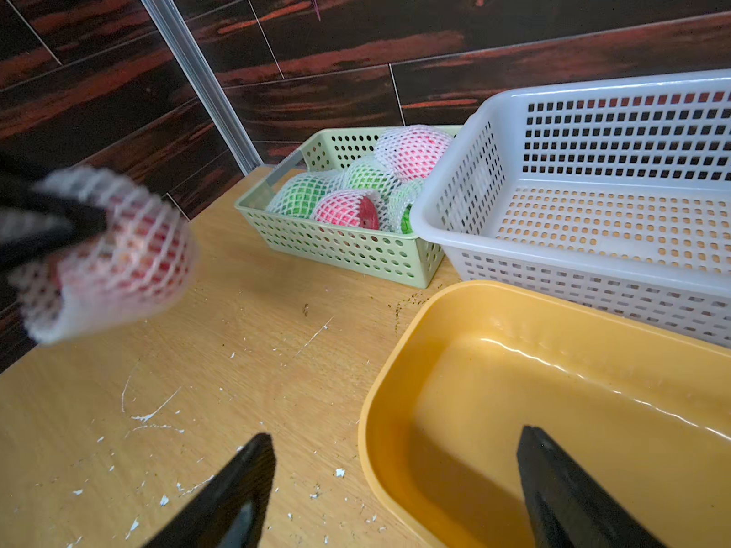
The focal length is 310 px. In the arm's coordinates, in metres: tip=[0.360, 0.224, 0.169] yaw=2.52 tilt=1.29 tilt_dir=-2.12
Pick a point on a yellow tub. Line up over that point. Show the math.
Yellow tub: at (564, 303)
Spot straight below the gripper: (450, 537)
Gap right in the picture ≈ 0.103 m
Gap up in the picture ≈ 0.111 m
Picture right, in the arm's axes = (cos(yaw), sin(yaw)) = (cos(2.52), sin(2.52)) = (-0.813, 0.582)
Picture up, in the arm's axes = (-sin(yaw), cos(yaw)) = (-0.582, -0.813)
Move = gap right × picture right + gap up × picture up = 0.103 × (-0.813, 0.582) + 0.111 × (-0.582, -0.813) = (-0.148, -0.030) m
Goal = tip + move = (0.360, 0.224) + (-0.148, -0.030) = (0.212, 0.194) m
Length of the move = √((-0.148)² + (-0.030)²) = 0.151 m
Lined up before the move (within 0.02 m)? 0.151 ≥ 0.02, so no
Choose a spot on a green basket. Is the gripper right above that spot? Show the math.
Green basket: at (346, 251)
Spot straight below the gripper: (450, 537)
Gap right in the picture ≈ -0.087 m
Gap up in the picture ≈ 0.248 m
Picture right, in the arm's axes = (cos(yaw), sin(yaw)) = (cos(2.52), sin(2.52)) = (-0.813, 0.582)
Picture up, in the arm's axes = (-sin(yaw), cos(yaw)) = (-0.582, -0.813)
Move = gap right × picture right + gap up × picture up = -0.087 × (-0.813, 0.582) + 0.248 × (-0.582, -0.813) = (-0.074, -0.252) m
Goal = tip + move = (0.360, 0.224) + (-0.074, -0.252) = (0.286, -0.028) m
Length of the move = √((-0.074)² + (-0.252)²) = 0.263 m
Lined up (within 0.02 m)? 0.263 ≥ 0.02, so no
